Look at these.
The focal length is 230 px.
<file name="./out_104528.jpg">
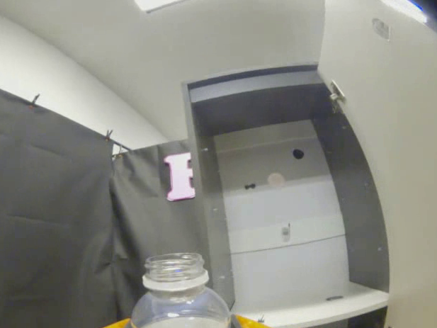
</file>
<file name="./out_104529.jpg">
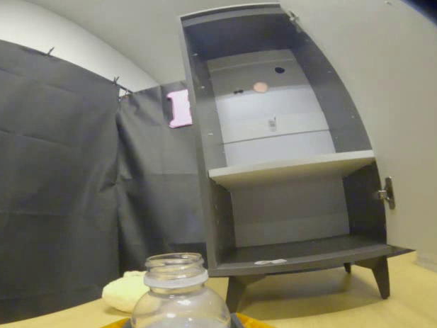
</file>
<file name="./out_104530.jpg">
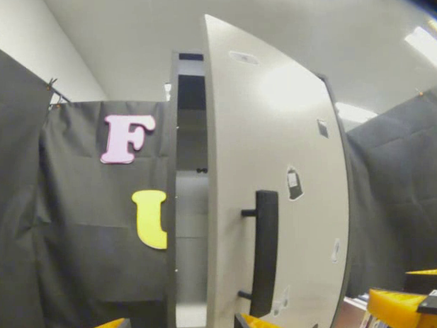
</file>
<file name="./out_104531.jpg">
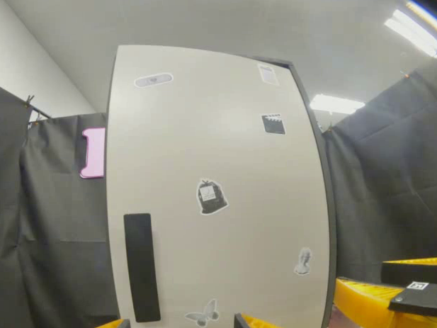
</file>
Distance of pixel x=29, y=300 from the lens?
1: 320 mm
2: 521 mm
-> 2
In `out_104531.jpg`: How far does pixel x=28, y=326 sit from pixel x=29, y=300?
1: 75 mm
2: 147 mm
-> 2
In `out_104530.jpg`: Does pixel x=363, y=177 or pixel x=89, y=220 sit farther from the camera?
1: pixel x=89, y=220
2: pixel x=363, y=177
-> 2
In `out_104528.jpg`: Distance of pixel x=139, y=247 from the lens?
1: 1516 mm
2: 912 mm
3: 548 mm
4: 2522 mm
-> 2
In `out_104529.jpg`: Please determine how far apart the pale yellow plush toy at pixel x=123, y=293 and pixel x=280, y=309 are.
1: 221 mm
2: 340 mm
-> 2
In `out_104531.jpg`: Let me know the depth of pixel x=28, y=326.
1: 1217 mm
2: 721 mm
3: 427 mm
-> 3
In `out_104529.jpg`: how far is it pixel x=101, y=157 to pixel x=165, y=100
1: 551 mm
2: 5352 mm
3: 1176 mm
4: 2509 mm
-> 1
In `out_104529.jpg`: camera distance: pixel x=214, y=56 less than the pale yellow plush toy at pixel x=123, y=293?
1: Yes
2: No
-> 2
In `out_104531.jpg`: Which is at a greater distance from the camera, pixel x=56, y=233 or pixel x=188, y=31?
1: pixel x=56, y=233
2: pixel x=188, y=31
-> 2
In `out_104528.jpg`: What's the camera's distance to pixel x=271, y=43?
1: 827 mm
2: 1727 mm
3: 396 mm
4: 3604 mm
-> 2
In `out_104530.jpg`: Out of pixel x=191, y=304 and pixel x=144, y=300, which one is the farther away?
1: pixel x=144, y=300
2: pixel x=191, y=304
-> 1
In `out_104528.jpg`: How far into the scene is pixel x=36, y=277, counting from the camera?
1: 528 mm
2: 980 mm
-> 1
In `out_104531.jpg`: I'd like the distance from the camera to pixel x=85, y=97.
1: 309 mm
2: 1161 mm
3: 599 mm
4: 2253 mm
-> 4
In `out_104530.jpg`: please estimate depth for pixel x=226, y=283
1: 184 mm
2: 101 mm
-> 1
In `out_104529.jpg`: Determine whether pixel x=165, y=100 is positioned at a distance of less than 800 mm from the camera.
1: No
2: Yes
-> 1
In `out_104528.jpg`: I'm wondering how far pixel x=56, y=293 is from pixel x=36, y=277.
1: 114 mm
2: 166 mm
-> 1
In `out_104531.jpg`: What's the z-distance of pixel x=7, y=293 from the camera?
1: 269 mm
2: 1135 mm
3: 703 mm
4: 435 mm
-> 4
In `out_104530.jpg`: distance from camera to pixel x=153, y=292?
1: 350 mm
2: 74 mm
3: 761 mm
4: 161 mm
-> 3
